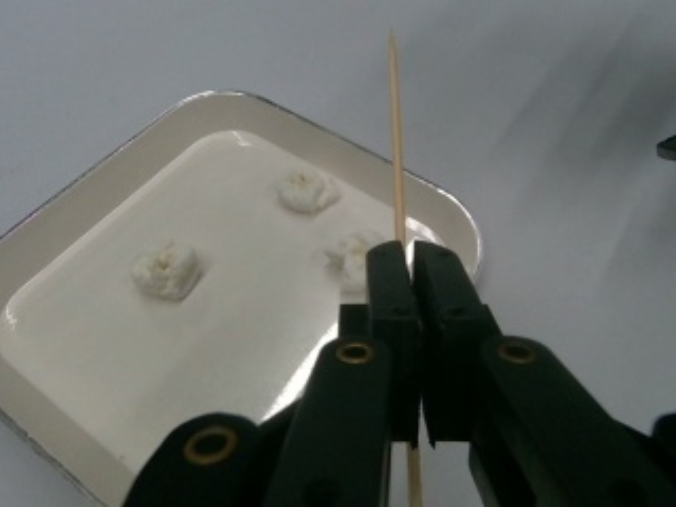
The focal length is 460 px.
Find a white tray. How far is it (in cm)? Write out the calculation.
Pixel: (94, 362)
Edge pixels: (9, 422), (366, 151)
Size in the image = √((366 - 9)² + (422 - 151)²) = 448 px
Actual size ≈ 15.3 cm
Depth = focal length × actual size / size in the image = 460 × 15.3 / 448 = 15.7 cm
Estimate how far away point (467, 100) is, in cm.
24.0
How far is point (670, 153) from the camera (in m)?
0.154
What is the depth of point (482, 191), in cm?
20.9
